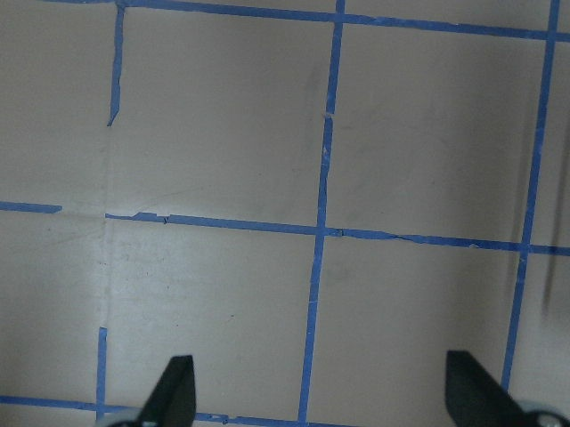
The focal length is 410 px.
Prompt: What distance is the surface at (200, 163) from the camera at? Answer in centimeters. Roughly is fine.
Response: It's roughly 47 cm from the lens.

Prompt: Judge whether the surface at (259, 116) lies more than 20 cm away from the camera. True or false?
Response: true

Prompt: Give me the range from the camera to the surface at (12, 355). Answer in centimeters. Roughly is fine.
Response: Roughly 48 cm.

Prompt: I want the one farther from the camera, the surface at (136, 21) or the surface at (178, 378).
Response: the surface at (136, 21)

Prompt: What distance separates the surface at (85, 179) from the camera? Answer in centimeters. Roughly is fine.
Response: About 47 cm from the camera.

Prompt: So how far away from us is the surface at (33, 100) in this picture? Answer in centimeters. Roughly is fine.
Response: The surface at (33, 100) sits about 46 cm away.

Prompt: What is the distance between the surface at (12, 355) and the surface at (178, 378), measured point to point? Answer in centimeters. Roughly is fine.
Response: Approximately 47 cm.

